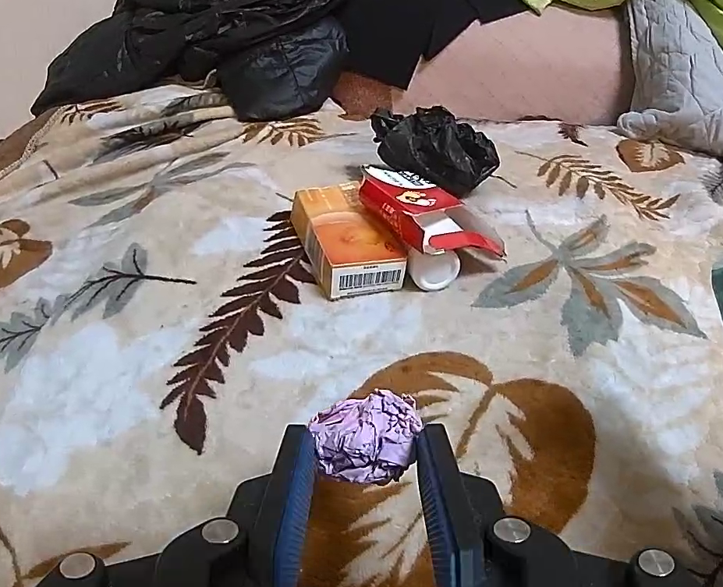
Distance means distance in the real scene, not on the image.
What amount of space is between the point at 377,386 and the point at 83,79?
66.7 cm

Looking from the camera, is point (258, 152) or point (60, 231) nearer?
point (60, 231)

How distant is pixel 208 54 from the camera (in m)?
0.556

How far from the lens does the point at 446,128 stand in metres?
0.351

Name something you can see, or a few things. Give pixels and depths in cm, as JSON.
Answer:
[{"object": "orange box", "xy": [350, 249], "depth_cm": 27.8}, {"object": "crumpled purple foil ball", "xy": [366, 437], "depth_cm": 11.7}, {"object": "black plastic bag", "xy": [436, 151], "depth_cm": 36.1}, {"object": "leaf-patterned bed blanket", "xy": [58, 342], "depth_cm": 22.0}, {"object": "red carton", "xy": [420, 213], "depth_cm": 26.8}]

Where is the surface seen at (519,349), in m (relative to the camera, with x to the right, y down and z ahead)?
(0.082, 0.029, 0.238)

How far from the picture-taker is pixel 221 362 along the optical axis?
22.7cm

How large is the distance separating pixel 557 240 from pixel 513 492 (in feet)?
0.705

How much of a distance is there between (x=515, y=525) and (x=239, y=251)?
0.871ft

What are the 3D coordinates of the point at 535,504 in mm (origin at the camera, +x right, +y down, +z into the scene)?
(66, 79, 160)

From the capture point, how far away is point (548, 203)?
1.232ft

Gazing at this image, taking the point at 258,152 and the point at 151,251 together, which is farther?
the point at 258,152

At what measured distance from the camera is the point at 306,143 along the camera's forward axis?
49.9 centimetres

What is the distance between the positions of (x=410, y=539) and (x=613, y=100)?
0.749 metres

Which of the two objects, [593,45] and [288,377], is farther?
[593,45]

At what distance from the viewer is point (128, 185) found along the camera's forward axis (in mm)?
420

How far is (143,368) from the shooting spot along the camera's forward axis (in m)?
0.219

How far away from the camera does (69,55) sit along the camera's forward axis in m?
0.615
